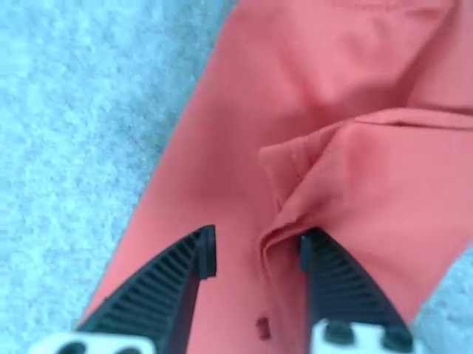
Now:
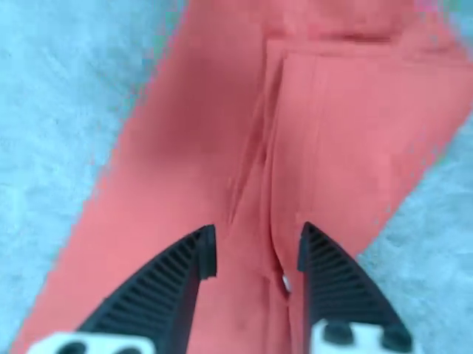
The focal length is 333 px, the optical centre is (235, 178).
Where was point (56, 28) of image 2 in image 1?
[79, 83]
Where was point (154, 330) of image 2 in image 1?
on the gripper
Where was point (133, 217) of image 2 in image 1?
hidden
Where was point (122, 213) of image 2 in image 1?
hidden
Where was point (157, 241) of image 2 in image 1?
hidden
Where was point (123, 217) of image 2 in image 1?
hidden
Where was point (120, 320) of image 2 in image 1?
on the gripper
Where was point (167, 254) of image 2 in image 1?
on the gripper
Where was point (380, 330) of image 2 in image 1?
on the gripper
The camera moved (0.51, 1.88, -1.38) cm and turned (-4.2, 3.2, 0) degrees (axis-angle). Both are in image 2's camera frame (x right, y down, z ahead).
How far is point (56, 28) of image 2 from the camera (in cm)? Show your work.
In image 1: (79, 83)
Lens distortion: small
Without the rotation = (79, 83) rotated by (4.2, -3.2, 0) degrees = (51, 53)
Shift in y = 53 - 28 = 25 px
Pixels from centre = 53 - 178 = -125 px
Depth = (focal length * move down - pixels from centre * move ahead) / shift = (333 * 1.88 - (-125) * (-1.38)) / 25 = (626.04 - 172.5) / 25 = 453.54 / 25 = 18.1 cm
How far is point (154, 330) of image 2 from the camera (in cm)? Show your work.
In image 1: it moves with the camera, so can't triangulate
Depth ~ 8.1 cm
